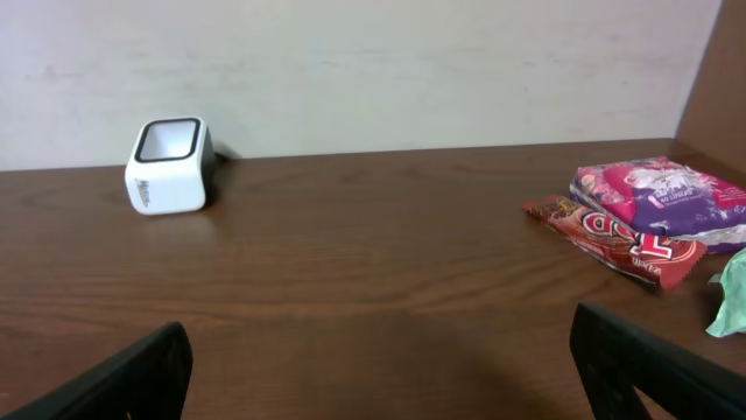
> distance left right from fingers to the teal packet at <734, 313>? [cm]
27.4 centimetres to the right
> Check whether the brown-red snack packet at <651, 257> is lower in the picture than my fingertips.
no
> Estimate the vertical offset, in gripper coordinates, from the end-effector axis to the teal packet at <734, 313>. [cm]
11.8 centimetres down
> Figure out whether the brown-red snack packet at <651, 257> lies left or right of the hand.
right
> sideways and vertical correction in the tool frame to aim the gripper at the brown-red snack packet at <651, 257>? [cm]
23.4 centimetres to the right, then 9.6 centimetres down
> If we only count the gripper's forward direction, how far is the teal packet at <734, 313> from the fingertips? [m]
0.155 metres
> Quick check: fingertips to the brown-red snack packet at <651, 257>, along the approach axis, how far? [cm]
19.8 centimetres
